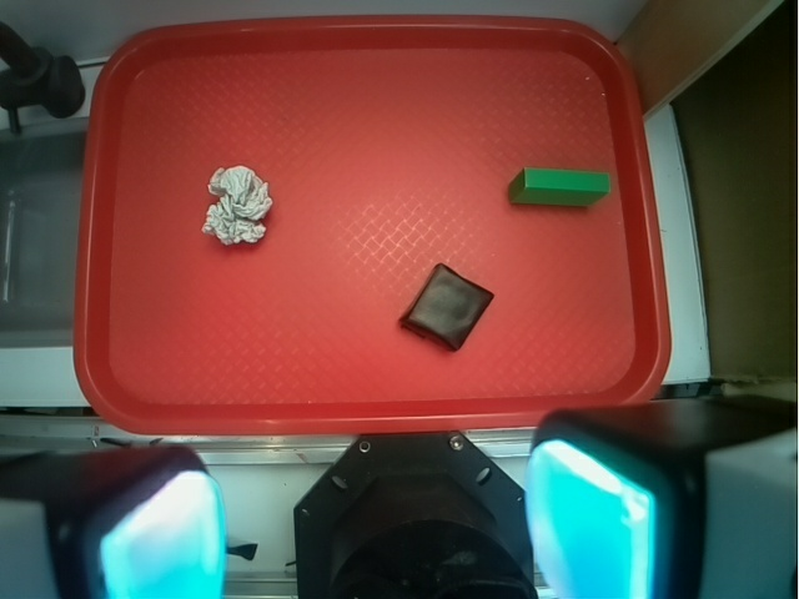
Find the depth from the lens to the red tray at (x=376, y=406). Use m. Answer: 0.281 metres or so.
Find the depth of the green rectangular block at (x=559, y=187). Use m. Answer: 0.285 metres or so.
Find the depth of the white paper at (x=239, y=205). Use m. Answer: 0.270 metres or so.
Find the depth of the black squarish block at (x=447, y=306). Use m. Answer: 0.274 metres or so.
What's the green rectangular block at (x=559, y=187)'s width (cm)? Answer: I'd say 2.7 centimetres.
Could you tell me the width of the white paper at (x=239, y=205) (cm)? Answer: 3.5 centimetres or so.
